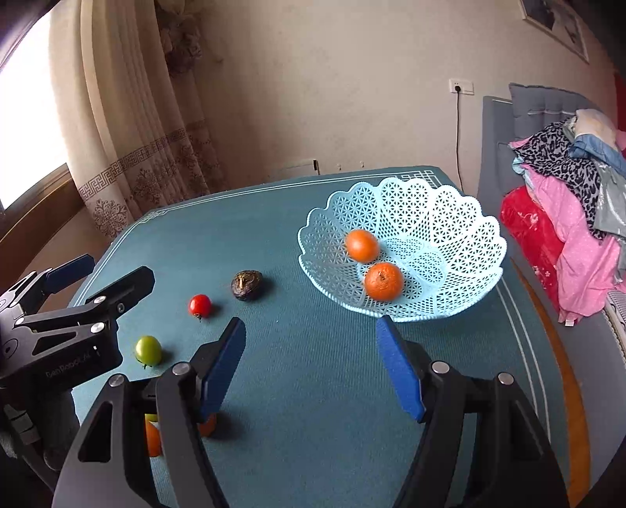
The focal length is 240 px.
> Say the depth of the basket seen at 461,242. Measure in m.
~0.245m
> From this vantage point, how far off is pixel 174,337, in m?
~0.246m
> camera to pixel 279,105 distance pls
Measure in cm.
~116.0cm
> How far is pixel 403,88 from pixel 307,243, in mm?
~1347mm
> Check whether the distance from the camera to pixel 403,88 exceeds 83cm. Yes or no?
yes
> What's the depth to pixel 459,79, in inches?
~36.7in
